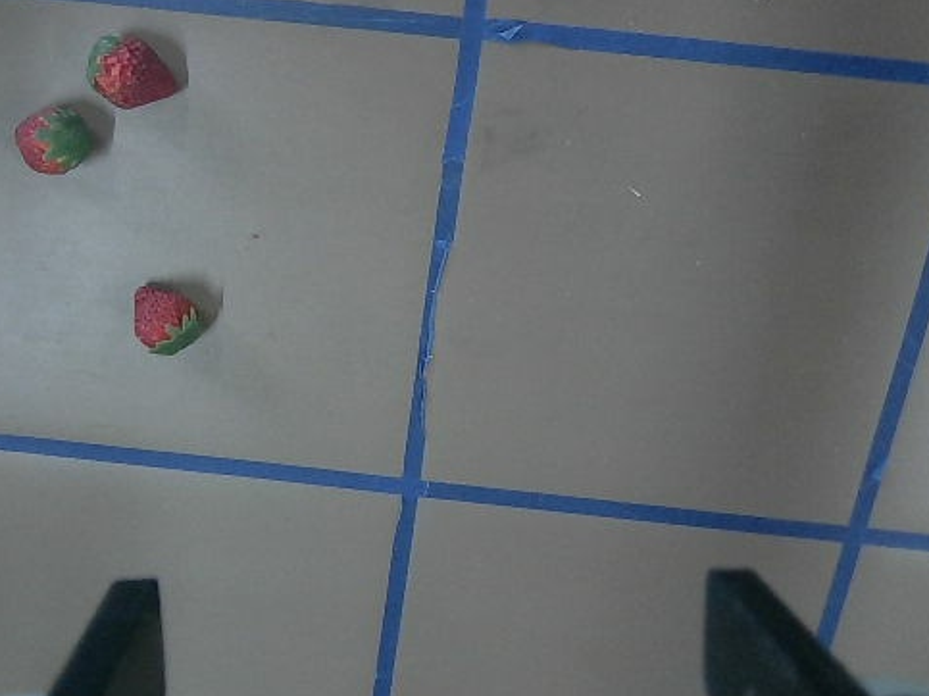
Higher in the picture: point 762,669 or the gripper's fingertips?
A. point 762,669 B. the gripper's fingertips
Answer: B
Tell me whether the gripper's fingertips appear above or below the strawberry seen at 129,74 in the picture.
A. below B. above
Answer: A
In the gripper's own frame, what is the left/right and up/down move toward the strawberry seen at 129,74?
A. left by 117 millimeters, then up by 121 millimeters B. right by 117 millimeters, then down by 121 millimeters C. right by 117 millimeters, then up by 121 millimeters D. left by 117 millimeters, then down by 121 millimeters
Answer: A
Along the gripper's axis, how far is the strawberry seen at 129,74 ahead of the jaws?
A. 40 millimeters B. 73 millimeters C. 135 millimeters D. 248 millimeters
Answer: D
